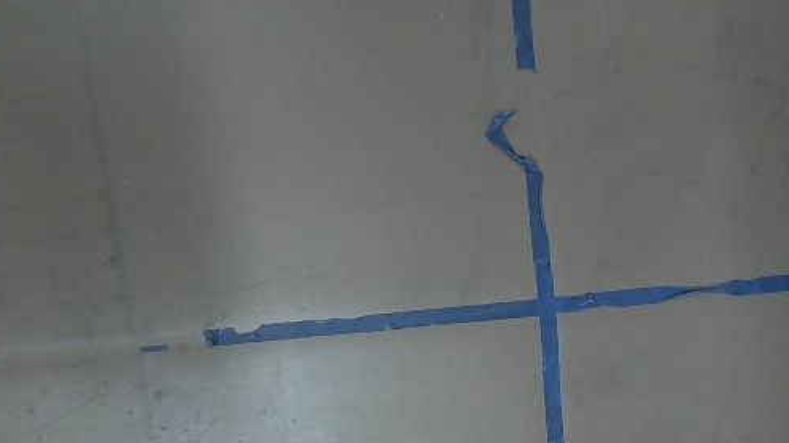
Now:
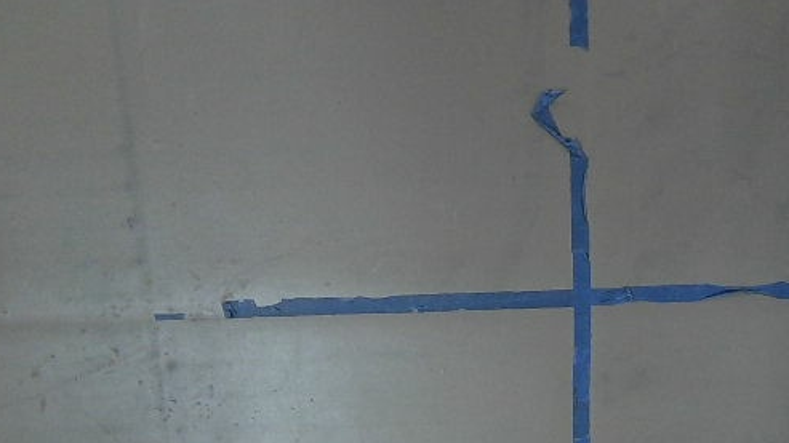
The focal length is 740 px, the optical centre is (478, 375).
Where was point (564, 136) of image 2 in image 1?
[518, 154]
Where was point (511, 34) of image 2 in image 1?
[461, 61]
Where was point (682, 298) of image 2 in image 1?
[643, 301]
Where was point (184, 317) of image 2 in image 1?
[169, 348]
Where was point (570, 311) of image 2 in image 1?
[536, 319]
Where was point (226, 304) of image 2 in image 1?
[208, 333]
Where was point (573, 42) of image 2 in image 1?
[521, 65]
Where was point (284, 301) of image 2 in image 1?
[262, 327]
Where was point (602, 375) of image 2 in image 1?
[571, 379]
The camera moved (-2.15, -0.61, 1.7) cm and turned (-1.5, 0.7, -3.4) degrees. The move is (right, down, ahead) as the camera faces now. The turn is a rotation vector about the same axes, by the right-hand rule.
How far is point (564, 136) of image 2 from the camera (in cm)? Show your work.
Same point in image 1: (518, 154)
Lens distortion: small
Corrected for the turn = (518, 154) rotated by (1.5, -0.7, 3.4) degrees = (523, 135)
Parallax in x = 523 - 564 = -41 px
Pixels from centre = 523 - 478 = 45 px
Depth = (focal length * move right - pixels from centre * move ahead) / parallax = (740 * (-2.15) - 45 * 1.7) / (-41) = (-1591 - 76.5) / (-41) = -1667.5 / (-41) = 40.7 cm
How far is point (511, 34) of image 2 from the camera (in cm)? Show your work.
Same point in image 1: (461, 61)
Lens distortion: small
Corrected for the turn = (461, 61) rotated by (1.5, -0.7, 3.4) degrees = (471, 37)
Parallax in x = 471 - 511 = -40 px
Pixels from centre = 471 - 478 = -7 px
Depth = (focal length * move right - pixels from centre * move ahead) / parallax = (740 * (-2.15) - (-7) * 1.7) / (-40) = (-1591 - (-11.9)) / (-40) = -1579.1 / (-40) = 39.5 cm
